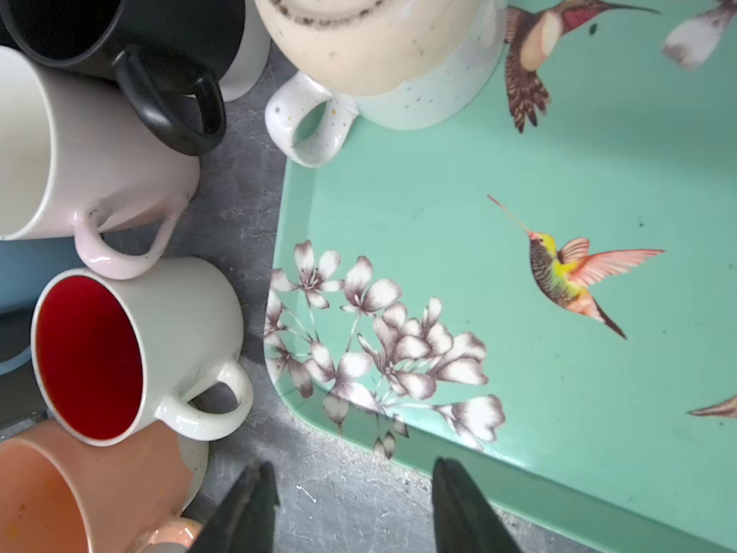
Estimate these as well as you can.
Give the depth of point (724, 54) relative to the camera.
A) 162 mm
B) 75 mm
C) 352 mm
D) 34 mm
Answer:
A)
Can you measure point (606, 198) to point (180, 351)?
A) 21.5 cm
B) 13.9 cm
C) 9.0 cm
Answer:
A)
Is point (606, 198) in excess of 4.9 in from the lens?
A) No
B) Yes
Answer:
B)
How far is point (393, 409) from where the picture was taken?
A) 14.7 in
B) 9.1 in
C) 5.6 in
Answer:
B)
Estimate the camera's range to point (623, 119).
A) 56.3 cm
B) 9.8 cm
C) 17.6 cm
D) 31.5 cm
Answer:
C)
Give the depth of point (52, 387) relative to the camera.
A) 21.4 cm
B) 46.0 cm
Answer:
A)
